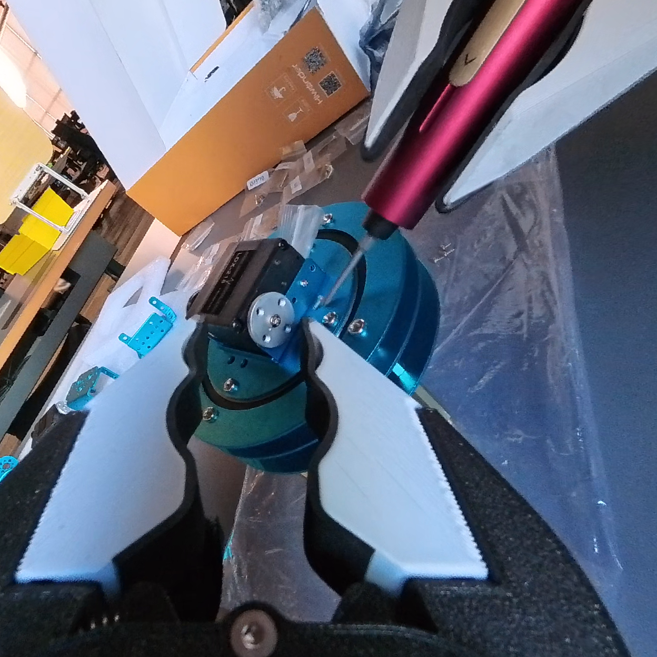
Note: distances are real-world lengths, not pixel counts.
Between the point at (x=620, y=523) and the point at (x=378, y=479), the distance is one hundred seven millimetres.
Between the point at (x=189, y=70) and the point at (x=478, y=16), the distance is seven hundred eighteen millimetres.
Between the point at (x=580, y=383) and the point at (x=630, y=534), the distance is fifty-three millimetres.
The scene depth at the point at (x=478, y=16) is one hundred twenty millimetres.
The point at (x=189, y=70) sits six hundred ninety-four millimetres from the camera.
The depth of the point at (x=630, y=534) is one hundred forty millimetres.
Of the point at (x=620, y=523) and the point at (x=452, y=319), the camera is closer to the point at (x=620, y=523).
